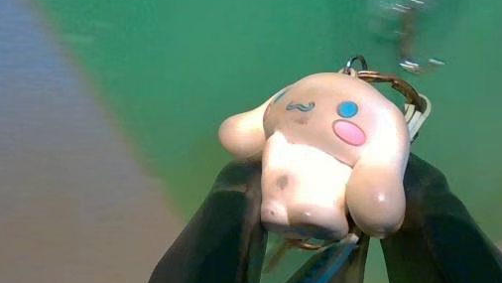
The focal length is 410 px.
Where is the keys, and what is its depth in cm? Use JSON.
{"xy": [319, 154], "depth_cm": 8.4}
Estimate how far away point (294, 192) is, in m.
0.080
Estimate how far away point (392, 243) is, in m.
0.084
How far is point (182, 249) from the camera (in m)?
0.066
